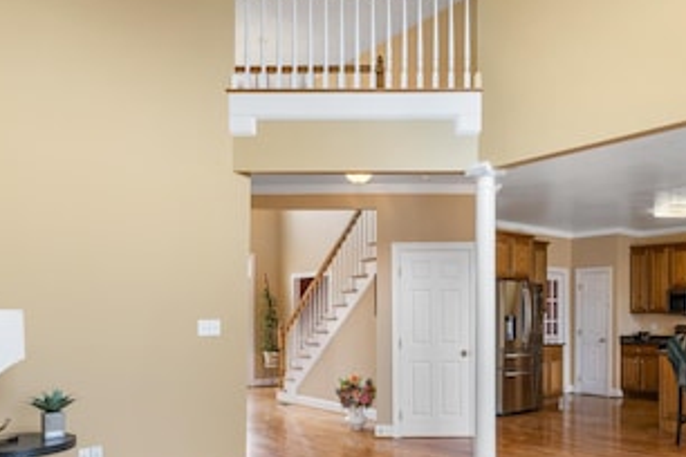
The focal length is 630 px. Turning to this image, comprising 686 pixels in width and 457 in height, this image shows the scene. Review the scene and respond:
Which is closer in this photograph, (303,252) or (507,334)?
(507,334)

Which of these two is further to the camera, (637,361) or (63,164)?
(637,361)

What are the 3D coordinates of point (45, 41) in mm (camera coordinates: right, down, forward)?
(-1882, -1172, 4753)

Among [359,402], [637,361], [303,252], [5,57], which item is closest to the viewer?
[5,57]

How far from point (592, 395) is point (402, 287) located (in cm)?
463

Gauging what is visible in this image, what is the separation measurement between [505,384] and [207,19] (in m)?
5.24

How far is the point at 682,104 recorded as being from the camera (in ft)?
11.6

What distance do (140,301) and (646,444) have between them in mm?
4862

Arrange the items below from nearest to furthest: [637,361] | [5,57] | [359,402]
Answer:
1. [5,57]
2. [359,402]
3. [637,361]

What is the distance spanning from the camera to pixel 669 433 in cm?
624

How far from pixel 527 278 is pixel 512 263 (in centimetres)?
38

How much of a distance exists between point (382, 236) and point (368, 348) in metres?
1.58

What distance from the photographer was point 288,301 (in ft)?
39.7

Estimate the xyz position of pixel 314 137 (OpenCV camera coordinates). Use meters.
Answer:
(-0.18, -0.70, 5.34)

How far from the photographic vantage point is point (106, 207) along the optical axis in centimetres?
481

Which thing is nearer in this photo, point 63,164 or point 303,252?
point 63,164

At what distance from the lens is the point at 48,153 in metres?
4.66

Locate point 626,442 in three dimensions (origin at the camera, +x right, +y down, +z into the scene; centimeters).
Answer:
(292, 220, 588)

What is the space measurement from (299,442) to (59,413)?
3.10 m

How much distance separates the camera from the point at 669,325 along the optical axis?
30.0ft

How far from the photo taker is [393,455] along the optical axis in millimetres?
5743

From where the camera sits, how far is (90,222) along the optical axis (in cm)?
474

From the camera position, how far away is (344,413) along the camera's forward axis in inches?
317
